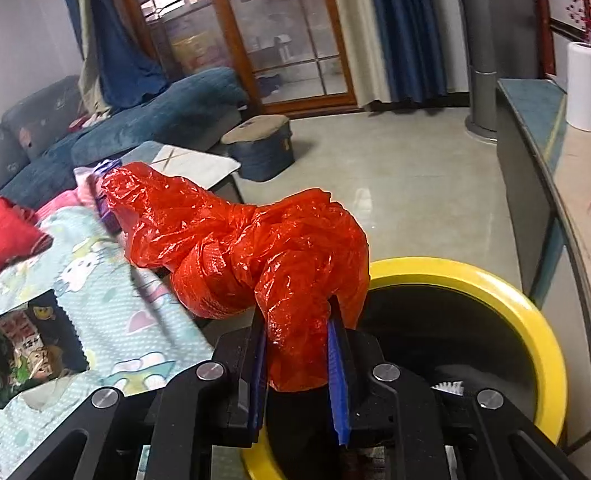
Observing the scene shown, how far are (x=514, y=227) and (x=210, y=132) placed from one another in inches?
66.38

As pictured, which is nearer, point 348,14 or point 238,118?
point 348,14

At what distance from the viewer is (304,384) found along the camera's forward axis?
0.352 ft

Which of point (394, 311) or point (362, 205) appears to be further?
point (362, 205)

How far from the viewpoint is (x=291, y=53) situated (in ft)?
6.887

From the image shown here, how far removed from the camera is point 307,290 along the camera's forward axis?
0.351ft

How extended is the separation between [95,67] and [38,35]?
120.7cm

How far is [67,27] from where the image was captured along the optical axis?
7.111 feet

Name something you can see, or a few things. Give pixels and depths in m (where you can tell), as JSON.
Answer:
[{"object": "crumpled red plastic bag", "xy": [243, 245], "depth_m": 0.121}, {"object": "white vase", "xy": [585, 86]}, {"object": "low cabinet", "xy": [574, 212], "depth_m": 0.395}]

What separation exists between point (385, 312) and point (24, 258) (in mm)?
605

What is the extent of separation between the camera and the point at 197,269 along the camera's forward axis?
0.129 metres

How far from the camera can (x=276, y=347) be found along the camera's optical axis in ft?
0.338

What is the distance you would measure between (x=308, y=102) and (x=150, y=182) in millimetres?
2240

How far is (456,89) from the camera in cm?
165.4

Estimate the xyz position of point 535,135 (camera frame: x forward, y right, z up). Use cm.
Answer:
(57.6, 51.2, 21.5)

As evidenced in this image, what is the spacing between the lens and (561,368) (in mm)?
190

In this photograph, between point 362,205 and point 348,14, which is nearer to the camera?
point 362,205

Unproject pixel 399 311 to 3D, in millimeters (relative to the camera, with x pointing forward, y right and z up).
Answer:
(345, 109, -76)
